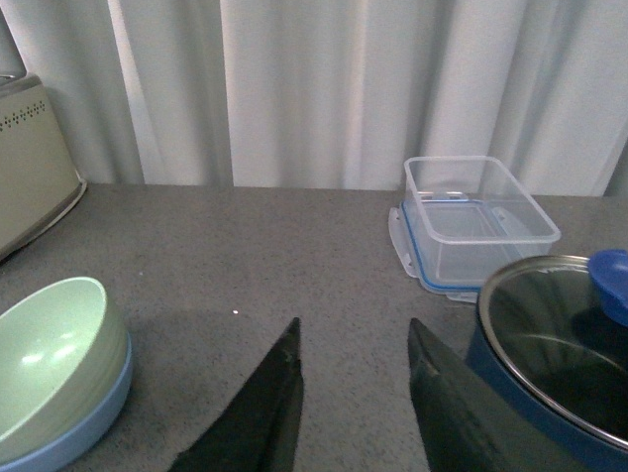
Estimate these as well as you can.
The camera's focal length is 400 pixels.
Relative to the camera, the spot at pixel (80, 84) sits at a depth of 57.6 cm.
The estimated depth of the spot at pixel (183, 409) from the camera is 31.2 cm.
The camera is separated from the spot at pixel (252, 441) by 6.1 cm.
